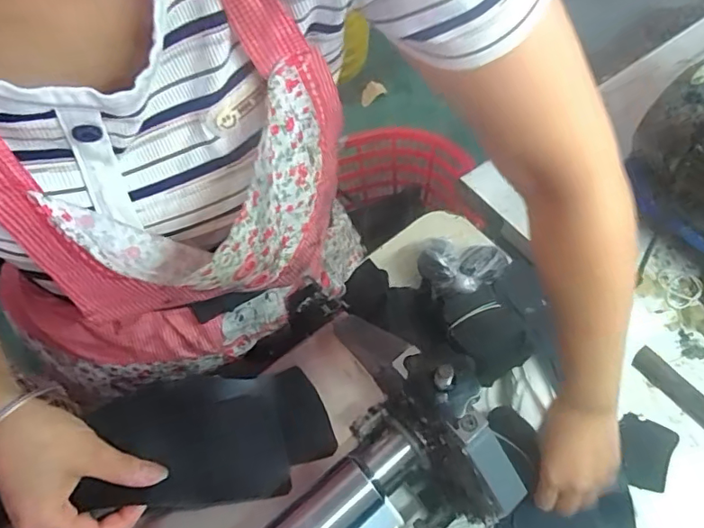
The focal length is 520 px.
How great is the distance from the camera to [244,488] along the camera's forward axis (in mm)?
394

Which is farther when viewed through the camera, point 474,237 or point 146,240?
point 474,237

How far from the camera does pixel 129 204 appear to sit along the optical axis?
0.283 meters

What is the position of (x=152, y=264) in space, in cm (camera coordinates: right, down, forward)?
(-10.5, 0.0, 28.5)

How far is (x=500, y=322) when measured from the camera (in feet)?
1.908

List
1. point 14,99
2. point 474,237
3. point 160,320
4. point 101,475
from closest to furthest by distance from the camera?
point 14,99 < point 101,475 < point 160,320 < point 474,237

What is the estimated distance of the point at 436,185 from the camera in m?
1.441

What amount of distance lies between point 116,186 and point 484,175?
1.799ft

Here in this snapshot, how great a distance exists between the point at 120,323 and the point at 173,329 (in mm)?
42

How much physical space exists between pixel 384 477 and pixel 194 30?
0.301 m

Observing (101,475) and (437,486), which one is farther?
(437,486)

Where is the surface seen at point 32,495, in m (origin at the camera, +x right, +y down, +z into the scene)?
(-0.198, 0.144, 0.337)

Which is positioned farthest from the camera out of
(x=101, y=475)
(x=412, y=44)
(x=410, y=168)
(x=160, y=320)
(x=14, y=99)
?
(x=410, y=168)

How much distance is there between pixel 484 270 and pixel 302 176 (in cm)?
36.3

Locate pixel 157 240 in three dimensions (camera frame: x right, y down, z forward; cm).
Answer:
(-10.5, -1.3, 28.9)

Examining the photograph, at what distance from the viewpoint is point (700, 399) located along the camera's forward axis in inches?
22.14

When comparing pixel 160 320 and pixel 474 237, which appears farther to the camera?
pixel 474 237

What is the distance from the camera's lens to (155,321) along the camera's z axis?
0.461 meters

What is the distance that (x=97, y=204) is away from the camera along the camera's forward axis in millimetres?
276

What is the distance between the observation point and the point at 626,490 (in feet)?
1.751

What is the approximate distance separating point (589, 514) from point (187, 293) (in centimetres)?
46.4

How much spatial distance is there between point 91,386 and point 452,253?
0.420m

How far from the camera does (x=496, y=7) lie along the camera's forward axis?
254 millimetres
